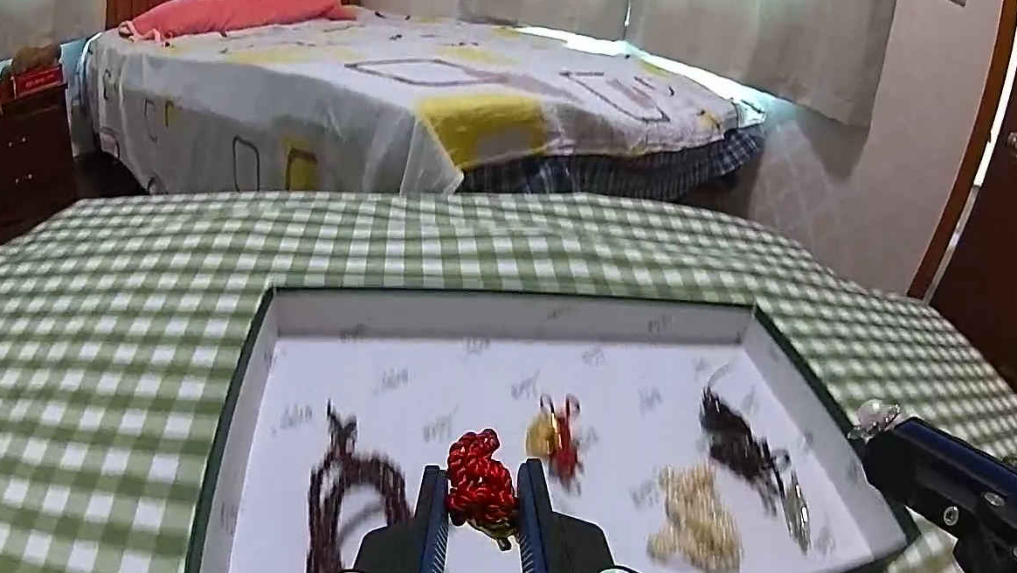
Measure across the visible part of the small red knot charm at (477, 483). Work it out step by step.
Real size ≈ 2.3 cm
Edges: (467, 433), (488, 534)
Apparent size = sqrt((488 - 467)^2 + (534 - 433)^2) = 103 px
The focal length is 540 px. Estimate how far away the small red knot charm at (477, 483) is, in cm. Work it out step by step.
Distance = focal length * real size / apparent size = 540 * 2.3 / 103 = 12.1 cm
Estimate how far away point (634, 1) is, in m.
1.57
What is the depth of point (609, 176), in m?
0.90
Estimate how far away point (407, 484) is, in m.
0.24
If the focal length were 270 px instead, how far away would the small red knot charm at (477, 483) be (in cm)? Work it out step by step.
Distance = focal length * real size / apparent size = 270 * 2.3 / 103 = 6.0 cm
